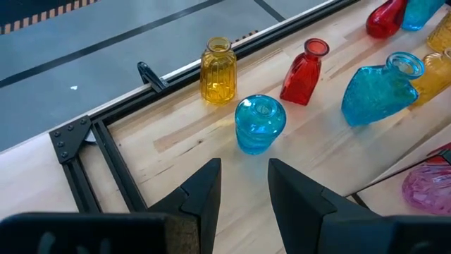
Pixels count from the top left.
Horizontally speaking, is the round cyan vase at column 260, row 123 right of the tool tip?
Yep
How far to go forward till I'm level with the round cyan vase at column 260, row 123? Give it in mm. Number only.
182
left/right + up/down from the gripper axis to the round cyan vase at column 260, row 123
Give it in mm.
32 right; 39 down
